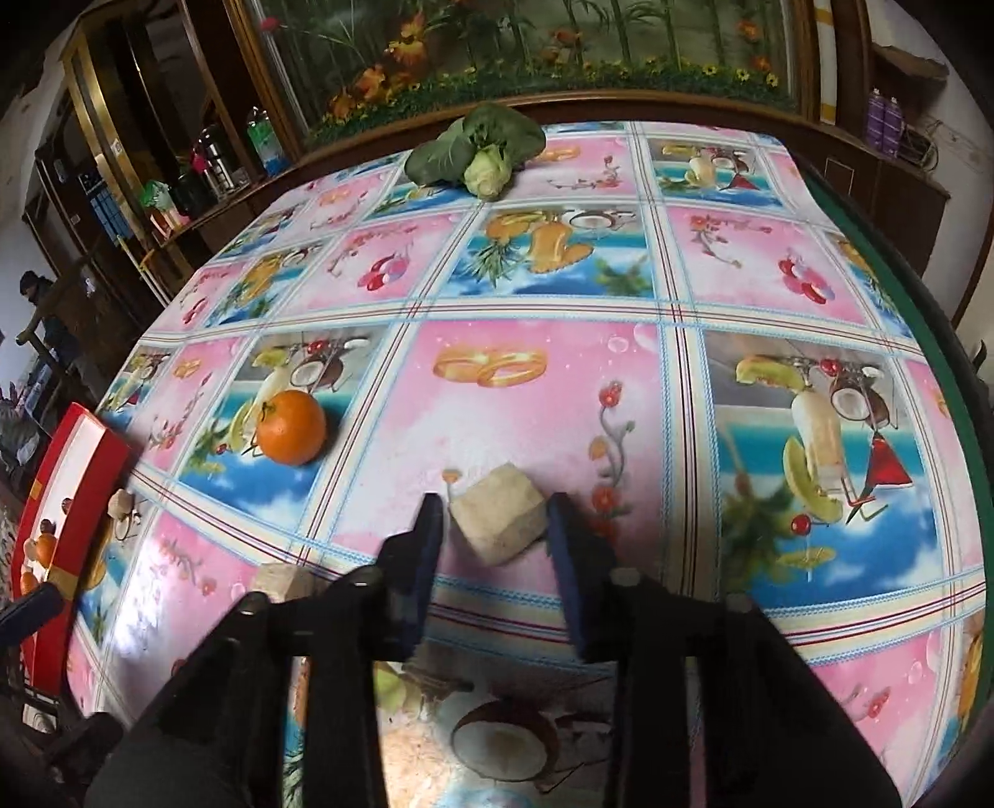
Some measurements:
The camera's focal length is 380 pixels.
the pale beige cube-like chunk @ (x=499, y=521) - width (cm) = 2.7
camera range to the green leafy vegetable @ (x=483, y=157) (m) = 0.281
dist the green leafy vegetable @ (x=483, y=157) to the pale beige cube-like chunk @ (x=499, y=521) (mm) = 305
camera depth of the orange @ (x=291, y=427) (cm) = 14.9
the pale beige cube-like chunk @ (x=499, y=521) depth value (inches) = 4.3
